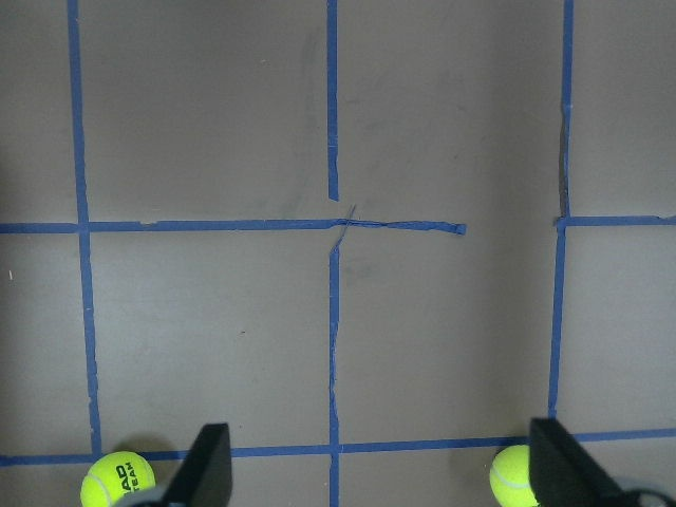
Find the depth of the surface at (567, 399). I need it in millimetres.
Approx. 549 millimetres
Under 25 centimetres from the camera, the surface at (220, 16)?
No
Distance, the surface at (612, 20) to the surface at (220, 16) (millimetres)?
Approx. 396 millimetres
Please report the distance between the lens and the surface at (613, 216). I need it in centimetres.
Approx. 52.7 centimetres
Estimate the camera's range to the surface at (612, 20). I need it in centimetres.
Approx. 50.1 centimetres
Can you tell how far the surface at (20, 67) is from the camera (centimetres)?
Approx. 46.6 centimetres
